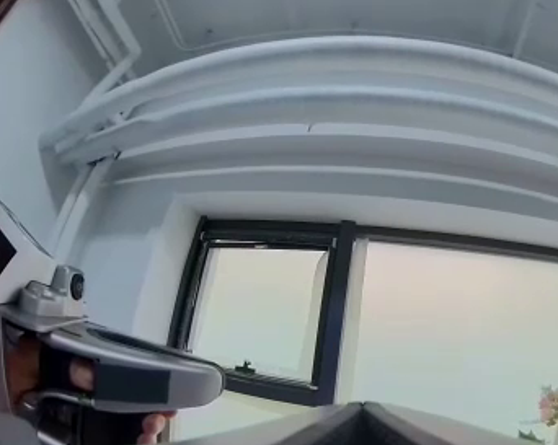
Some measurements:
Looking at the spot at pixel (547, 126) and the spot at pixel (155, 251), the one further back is the spot at pixel (155, 251).
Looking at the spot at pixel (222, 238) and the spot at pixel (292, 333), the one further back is the spot at pixel (222, 238).
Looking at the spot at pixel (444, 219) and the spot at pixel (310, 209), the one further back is the spot at pixel (310, 209).
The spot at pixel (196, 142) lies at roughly 1.38 m from the camera.
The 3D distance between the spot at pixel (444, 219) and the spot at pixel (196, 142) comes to 1.32 m.
